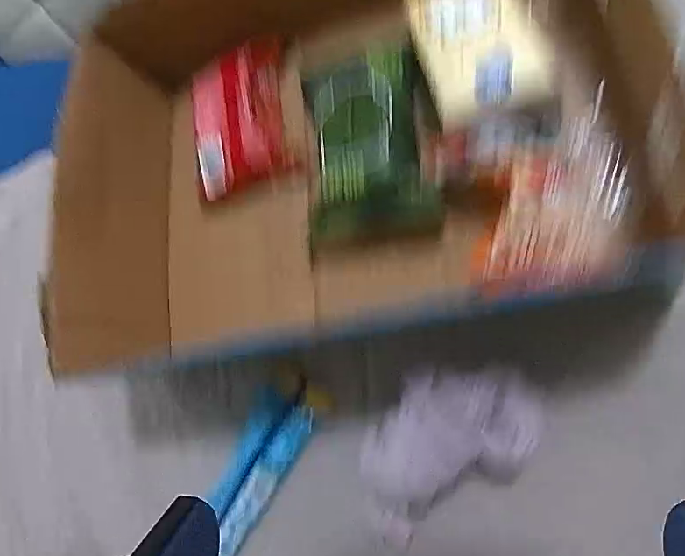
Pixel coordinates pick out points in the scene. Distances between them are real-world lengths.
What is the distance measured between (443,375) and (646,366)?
0.109 m

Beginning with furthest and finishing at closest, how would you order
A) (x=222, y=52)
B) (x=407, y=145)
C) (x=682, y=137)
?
(x=222, y=52) → (x=407, y=145) → (x=682, y=137)

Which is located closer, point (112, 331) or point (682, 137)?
point (682, 137)

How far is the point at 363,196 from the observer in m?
0.293

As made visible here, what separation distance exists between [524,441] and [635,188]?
150 mm

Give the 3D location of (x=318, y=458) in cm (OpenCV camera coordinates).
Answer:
(-1.6, 10.5, 30.8)

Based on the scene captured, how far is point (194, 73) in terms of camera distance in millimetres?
410

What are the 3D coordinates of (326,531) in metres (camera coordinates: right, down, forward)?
(-0.013, 0.147, 0.296)

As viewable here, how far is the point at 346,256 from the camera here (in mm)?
326

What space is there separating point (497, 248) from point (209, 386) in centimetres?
20.9

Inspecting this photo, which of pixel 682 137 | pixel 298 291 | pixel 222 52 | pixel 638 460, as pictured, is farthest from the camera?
pixel 222 52

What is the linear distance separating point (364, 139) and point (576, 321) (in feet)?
0.493

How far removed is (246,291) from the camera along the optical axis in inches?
13.85

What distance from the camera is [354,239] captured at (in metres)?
0.326

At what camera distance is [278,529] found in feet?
1.014

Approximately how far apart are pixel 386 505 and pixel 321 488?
4.2cm

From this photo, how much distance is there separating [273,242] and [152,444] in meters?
0.167

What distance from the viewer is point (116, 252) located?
345 mm

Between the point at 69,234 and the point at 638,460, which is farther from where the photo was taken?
the point at 69,234

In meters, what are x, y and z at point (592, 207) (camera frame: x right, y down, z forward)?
(0.132, -0.041, 0.271)

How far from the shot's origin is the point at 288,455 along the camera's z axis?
0.312 m

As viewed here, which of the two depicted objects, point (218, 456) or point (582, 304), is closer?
point (582, 304)

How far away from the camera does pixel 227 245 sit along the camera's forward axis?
365 millimetres
